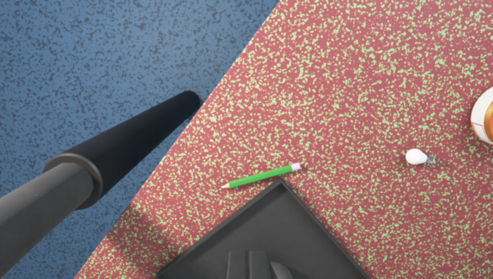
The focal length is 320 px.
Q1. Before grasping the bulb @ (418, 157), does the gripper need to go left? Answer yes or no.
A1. no

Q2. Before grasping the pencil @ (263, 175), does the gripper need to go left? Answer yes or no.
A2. no

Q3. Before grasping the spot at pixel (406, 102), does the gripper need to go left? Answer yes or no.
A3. no

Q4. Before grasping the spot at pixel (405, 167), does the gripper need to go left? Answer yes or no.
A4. no

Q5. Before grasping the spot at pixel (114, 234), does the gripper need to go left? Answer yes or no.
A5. yes

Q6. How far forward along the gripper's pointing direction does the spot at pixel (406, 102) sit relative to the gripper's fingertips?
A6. Still 0.331 m.

